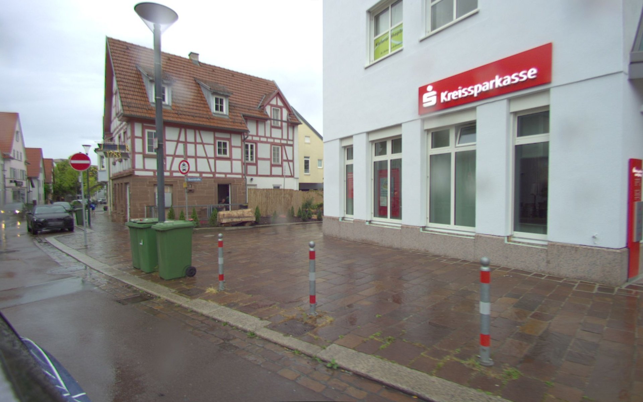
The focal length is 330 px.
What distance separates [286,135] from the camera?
81.7 feet

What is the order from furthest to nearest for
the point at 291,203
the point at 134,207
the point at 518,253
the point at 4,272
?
the point at 291,203 > the point at 134,207 > the point at 4,272 > the point at 518,253

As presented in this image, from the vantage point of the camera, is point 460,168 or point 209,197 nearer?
point 460,168

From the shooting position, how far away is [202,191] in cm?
1937

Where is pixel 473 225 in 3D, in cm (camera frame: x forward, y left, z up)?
(728, -342, -55)

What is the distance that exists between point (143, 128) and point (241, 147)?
225 inches

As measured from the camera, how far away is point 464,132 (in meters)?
7.74

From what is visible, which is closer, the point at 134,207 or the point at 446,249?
the point at 446,249

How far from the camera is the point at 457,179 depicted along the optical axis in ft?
25.1

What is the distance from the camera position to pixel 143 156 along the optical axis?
56.7 feet

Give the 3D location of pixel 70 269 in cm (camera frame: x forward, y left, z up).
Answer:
(757, 557, -153)

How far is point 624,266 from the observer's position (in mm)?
4929

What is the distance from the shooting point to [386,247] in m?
9.18

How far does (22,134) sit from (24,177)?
22.8 ft

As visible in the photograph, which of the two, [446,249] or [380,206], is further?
[380,206]

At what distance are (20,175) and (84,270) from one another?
6363 cm

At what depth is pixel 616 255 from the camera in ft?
16.5

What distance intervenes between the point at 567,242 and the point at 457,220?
2.34 meters

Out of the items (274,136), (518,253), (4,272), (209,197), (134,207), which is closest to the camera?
(518,253)

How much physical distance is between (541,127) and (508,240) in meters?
2.18

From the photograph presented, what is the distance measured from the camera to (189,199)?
1892cm

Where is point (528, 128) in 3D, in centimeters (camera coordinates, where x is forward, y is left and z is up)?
(643, -409, 134)

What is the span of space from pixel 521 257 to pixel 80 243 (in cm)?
1326
